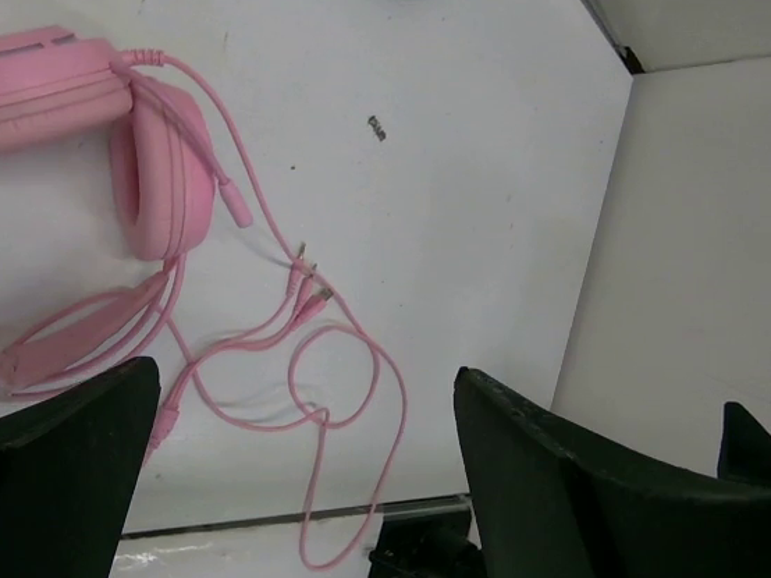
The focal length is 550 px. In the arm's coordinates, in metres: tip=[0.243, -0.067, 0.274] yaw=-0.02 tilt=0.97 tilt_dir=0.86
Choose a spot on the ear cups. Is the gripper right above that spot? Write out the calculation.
Ear cups: pixel (32, 96)
Spot straight below the gripper: (27, 273)
Error right in the picture ≈ -0.017 m
Error up in the picture ≈ 0.090 m
Picture right, in the arm's axes = (cos(yaw), sin(yaw)) = (cos(-0.02), sin(-0.02)) = (1.000, -0.020)
Picture up, in the arm's axes = (-sin(yaw), cos(yaw)) = (0.020, 1.000)
Move = error right × picture right + error up × picture up = -0.017 × (1.000, -0.020) + 0.090 × (0.020, 1.000) = (-0.015, 0.090) m
New position = tip + move = (0.243, -0.067) + (-0.015, 0.090) = (0.228, 0.023) m
Length of the move = √((-0.015)² + 0.090²) = 0.091 m
Lined up (within 0.02 m)? 0.091 ≥ 0.02, so no
